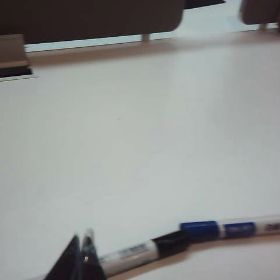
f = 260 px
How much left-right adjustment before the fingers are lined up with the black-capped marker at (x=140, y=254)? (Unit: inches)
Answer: I'd say 1.4 inches to the right.
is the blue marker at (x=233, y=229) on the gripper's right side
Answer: Yes
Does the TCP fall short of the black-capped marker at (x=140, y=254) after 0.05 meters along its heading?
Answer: Yes
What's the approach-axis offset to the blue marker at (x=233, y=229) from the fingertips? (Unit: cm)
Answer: Approx. 9.9 centimeters.
